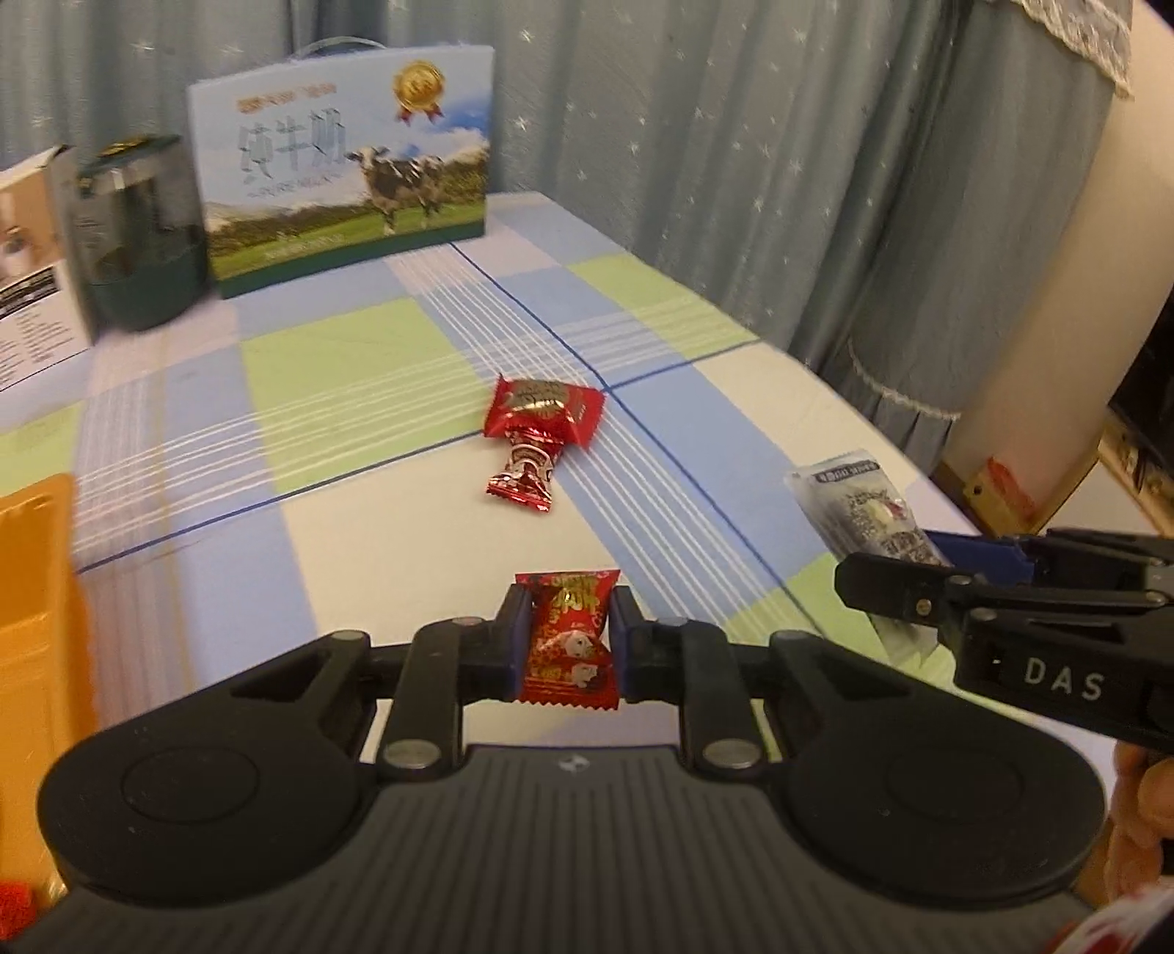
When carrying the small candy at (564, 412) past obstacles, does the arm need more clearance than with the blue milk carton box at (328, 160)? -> no
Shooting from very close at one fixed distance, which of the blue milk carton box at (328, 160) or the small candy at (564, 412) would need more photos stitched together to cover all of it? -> the blue milk carton box
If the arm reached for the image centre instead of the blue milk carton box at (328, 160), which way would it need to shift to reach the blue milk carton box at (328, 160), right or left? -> left
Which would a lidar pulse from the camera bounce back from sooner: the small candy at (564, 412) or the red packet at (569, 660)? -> the red packet
